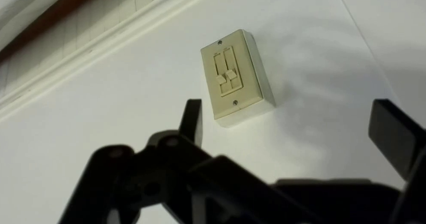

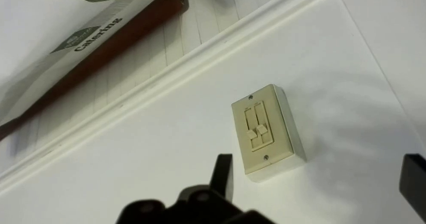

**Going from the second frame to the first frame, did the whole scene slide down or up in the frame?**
up

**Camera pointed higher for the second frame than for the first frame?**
yes

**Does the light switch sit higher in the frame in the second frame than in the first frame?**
no

